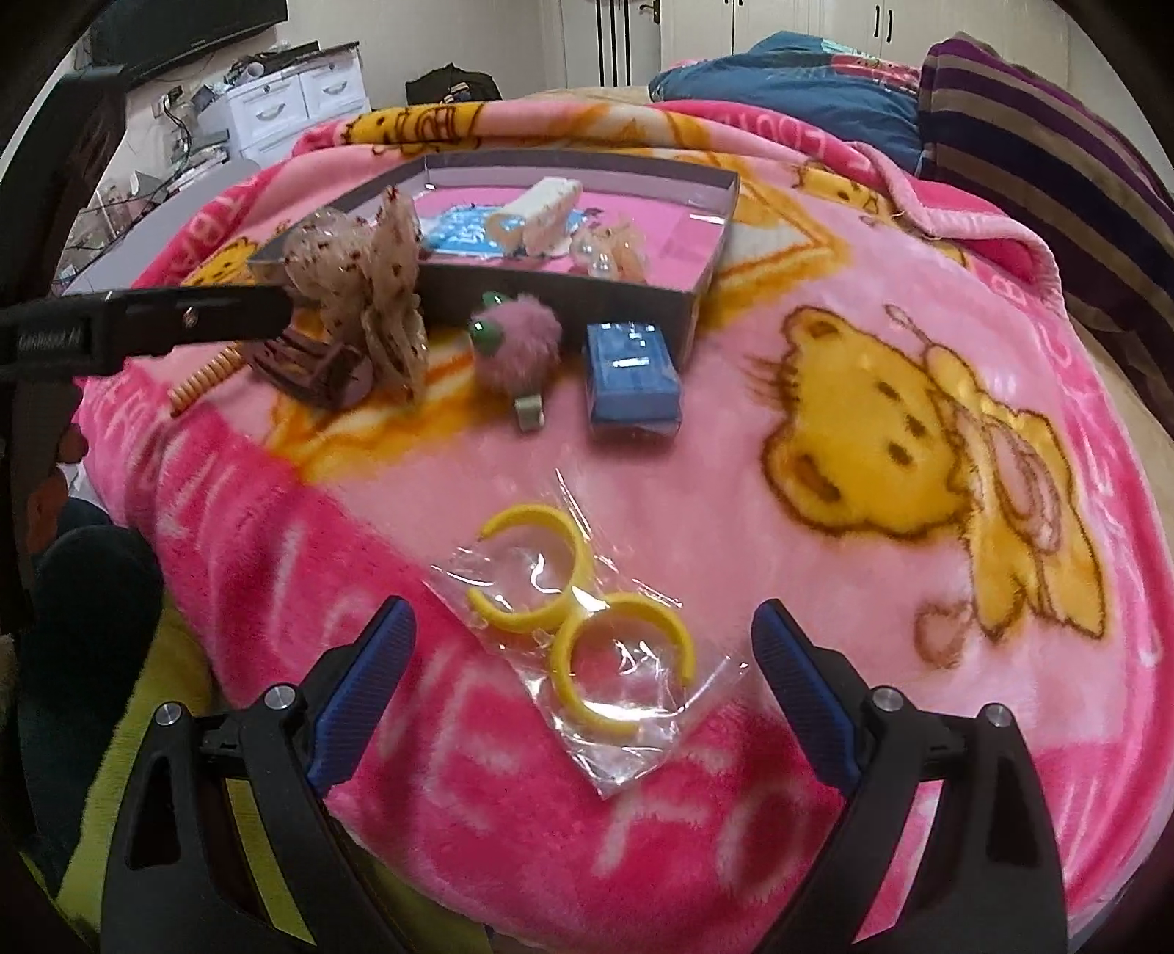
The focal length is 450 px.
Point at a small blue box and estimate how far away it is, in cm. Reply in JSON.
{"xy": [633, 385], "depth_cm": 14.7}
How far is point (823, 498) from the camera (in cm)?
14.2
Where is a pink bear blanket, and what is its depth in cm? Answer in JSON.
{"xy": [902, 452], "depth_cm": 15.3}
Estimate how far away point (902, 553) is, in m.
0.12
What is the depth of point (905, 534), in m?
0.13
